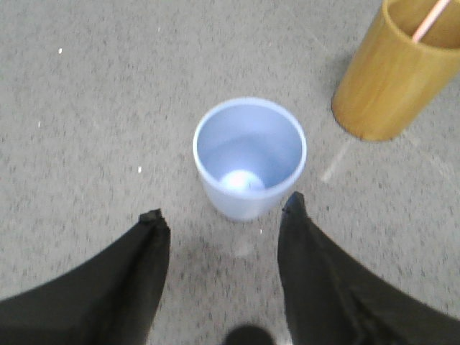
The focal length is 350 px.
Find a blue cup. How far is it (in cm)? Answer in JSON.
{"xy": [249, 155], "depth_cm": 31.8}
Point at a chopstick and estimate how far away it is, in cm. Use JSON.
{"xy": [431, 17], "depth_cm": 29.2}
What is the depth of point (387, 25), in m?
0.263
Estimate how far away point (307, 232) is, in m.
0.103
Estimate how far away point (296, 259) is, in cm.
10.8
